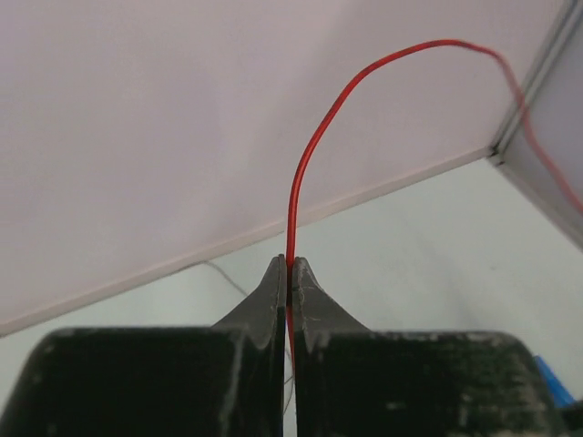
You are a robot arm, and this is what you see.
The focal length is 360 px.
From where the picture was taken, the surface at x=204, y=180 is about 0.58 meters away.
The camera's distance to the surface at x=423, y=209 comes out to 0.75 meters.
Looking through the camera, the surface at x=148, y=406 is about 0.03 meters away.
The surface at x=441, y=219 is at a depth of 0.73 meters.
The camera sees the surface at x=516, y=76 at a depth of 0.70 meters.
In camera coordinates, the surface at x=476, y=215 has a depth of 0.73 meters.
The camera's distance to the surface at x=512, y=109 comes out to 0.77 meters.
